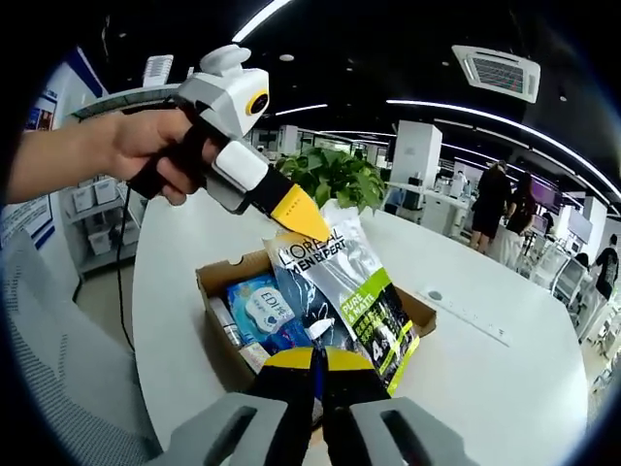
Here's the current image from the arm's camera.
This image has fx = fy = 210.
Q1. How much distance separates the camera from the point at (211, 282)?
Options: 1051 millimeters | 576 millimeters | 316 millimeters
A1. 316 millimeters

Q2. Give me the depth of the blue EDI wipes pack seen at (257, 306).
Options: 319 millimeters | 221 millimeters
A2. 319 millimeters

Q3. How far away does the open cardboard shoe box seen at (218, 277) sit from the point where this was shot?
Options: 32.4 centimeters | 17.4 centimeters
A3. 32.4 centimeters

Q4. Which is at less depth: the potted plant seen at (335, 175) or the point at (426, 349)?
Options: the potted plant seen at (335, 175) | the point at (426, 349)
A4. the point at (426, 349)

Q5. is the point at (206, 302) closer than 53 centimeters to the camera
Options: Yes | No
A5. Yes

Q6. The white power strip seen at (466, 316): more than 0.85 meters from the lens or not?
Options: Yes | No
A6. No

